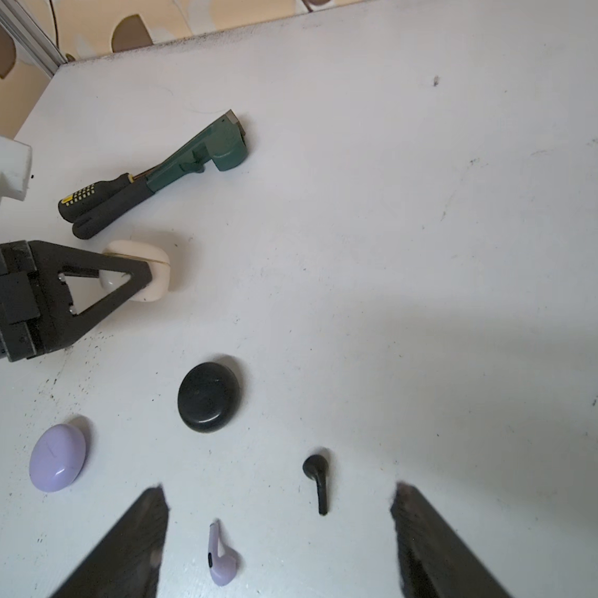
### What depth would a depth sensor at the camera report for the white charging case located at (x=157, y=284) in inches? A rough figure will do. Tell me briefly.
Maybe 11 inches.

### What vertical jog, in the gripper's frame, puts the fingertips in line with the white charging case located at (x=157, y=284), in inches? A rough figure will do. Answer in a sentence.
It's 1 inch down in the gripper's frame.

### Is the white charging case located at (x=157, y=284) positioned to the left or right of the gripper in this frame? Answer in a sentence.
The answer is left.

